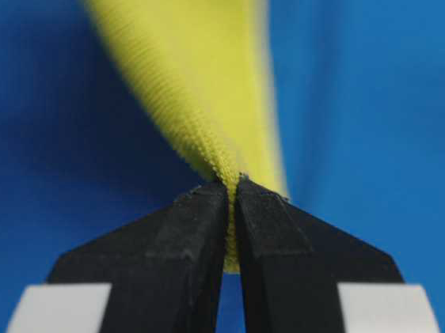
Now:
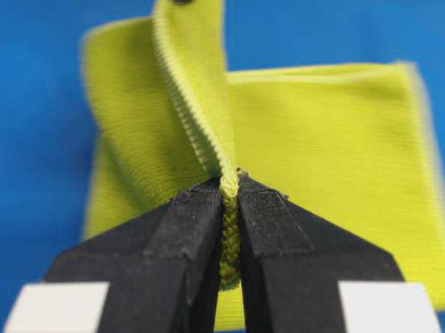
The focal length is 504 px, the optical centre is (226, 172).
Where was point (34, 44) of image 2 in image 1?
out of view
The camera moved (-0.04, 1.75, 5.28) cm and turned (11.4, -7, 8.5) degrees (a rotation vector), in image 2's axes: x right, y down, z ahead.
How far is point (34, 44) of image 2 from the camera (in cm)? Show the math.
Same point in image 1: out of view, so can't triangulate
Estimated depth ~ 24.0 cm
